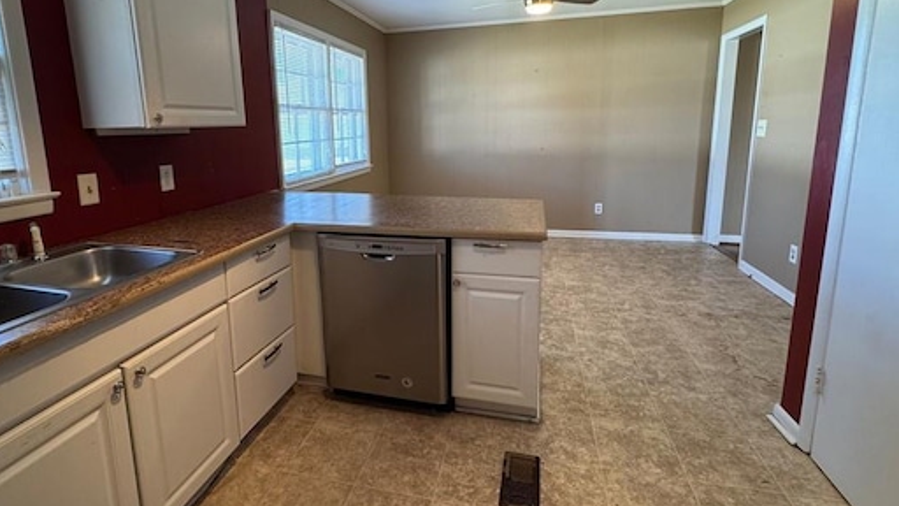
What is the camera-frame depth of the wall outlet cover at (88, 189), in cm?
182.5
